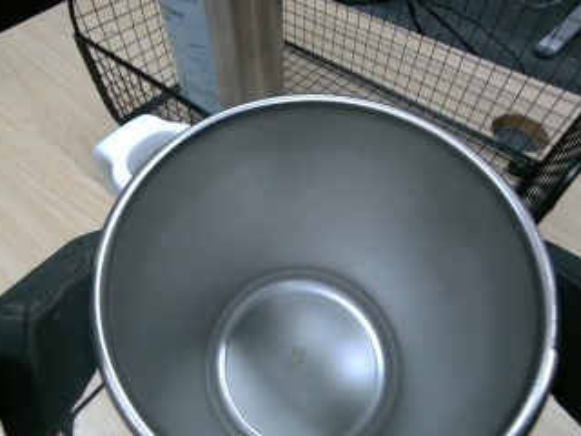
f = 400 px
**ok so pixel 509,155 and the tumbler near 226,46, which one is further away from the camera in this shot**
pixel 509,155

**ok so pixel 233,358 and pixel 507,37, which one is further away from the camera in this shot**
pixel 507,37

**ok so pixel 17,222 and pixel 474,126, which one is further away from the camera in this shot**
pixel 474,126

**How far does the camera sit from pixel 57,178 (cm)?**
~33.8 centimetres

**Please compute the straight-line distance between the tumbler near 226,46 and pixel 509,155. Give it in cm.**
~25.3 centimetres

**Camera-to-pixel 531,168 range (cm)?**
~33.6 centimetres

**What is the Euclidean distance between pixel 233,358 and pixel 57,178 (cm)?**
~31.8 centimetres

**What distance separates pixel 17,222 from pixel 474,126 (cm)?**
~41.0 centimetres

